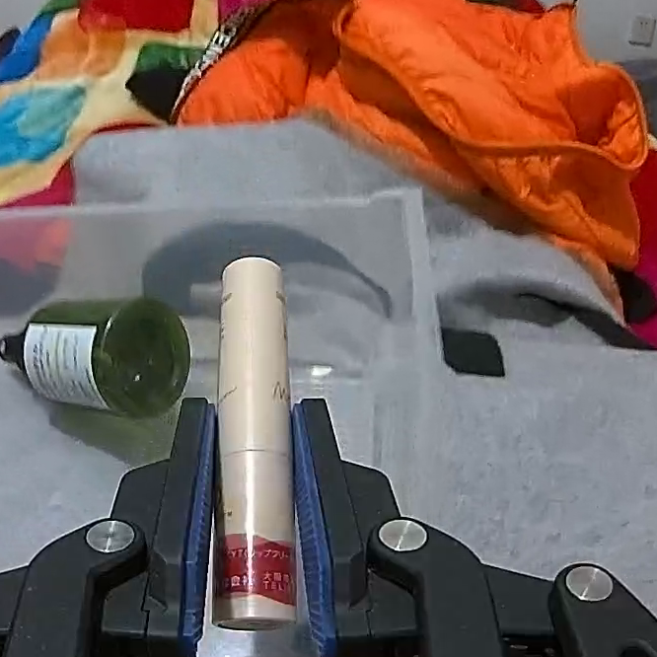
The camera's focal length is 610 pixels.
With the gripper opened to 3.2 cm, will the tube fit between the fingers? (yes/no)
yes
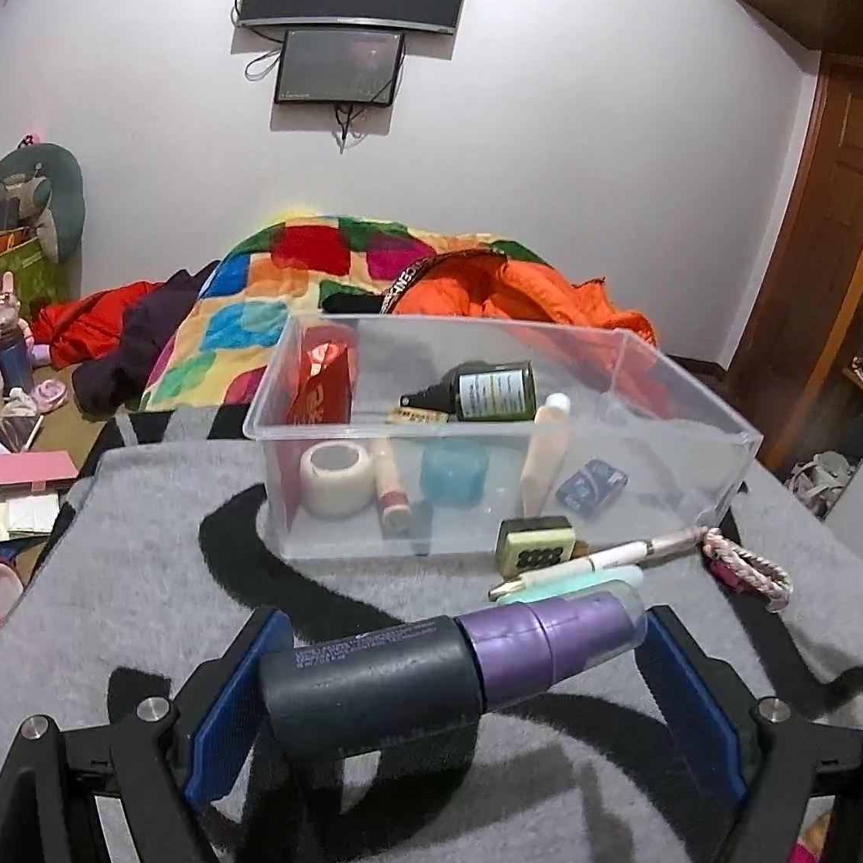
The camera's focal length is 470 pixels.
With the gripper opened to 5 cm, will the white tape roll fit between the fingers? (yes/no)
yes
